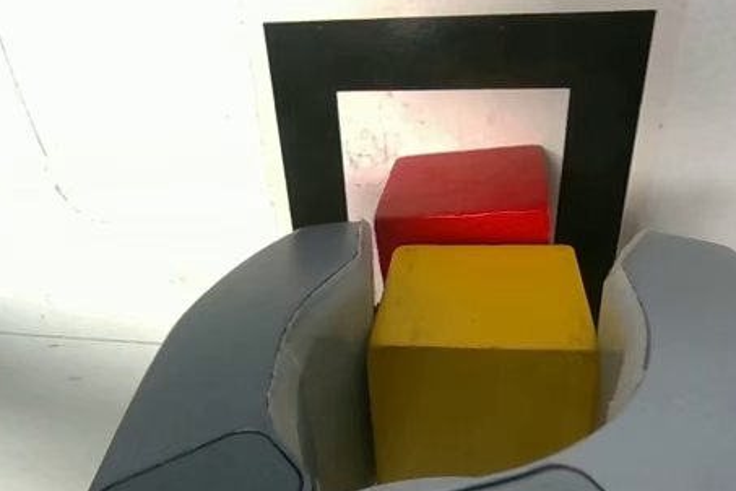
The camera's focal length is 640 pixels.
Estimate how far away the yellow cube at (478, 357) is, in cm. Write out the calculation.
Physical span: about 3.8 cm
Opposite edges: (369, 366), (594, 349)
Span in pixels = sqrt((594 - 369)^2 + (366 - 349)^2) = 226 px
Depth = focal length * physical span / span in pixels = 640 * 3.8 / 226 = 10.8 cm
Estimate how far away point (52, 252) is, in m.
0.220
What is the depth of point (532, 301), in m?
0.118
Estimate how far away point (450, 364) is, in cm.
11.1
